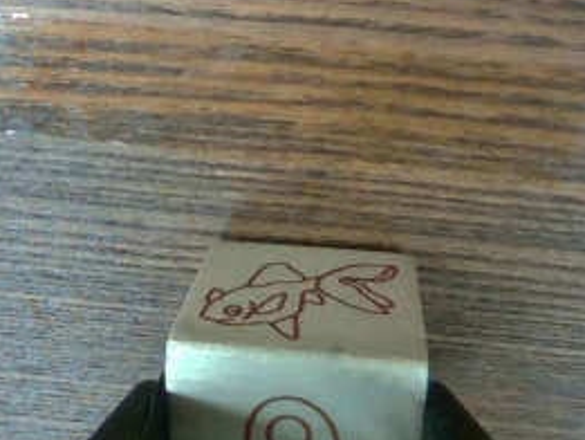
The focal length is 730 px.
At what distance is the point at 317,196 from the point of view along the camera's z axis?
110 mm

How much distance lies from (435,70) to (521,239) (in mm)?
29

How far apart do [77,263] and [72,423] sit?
0.030m

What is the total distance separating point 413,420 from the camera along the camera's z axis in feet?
0.280

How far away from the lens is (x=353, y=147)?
0.107m

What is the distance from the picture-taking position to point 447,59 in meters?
0.101

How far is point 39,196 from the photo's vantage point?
113 mm

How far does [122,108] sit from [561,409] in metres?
0.084

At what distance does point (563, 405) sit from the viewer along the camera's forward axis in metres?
0.120

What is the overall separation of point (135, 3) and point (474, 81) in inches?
1.95

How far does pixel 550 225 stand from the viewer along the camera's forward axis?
0.358 ft

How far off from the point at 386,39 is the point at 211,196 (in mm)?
35

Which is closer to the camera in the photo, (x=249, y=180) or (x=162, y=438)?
(x=162, y=438)

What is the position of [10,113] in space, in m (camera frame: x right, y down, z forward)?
(-0.042, -0.016, 0.108)

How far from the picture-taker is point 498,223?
0.109 m

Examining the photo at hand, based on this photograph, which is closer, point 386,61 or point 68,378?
point 386,61

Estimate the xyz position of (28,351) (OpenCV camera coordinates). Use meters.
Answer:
(-0.044, 0.022, 0.123)

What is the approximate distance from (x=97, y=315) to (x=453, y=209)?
59mm

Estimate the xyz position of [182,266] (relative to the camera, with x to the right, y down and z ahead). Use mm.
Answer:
(-17, 7, 116)

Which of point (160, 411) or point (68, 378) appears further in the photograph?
point (68, 378)

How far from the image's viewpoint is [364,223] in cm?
11.1
